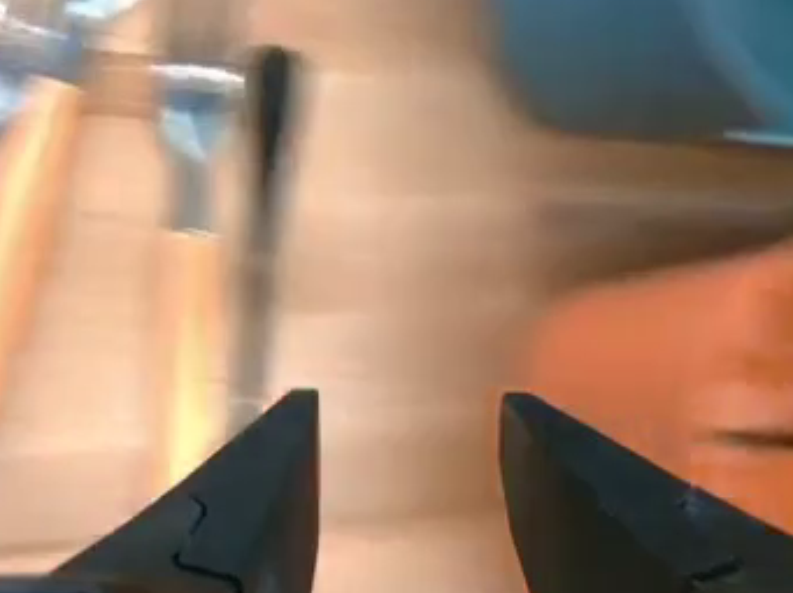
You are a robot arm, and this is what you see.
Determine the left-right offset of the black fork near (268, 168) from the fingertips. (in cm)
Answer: 3.6 cm to the left, more or less.
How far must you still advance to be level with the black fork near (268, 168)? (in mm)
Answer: About 161 mm.
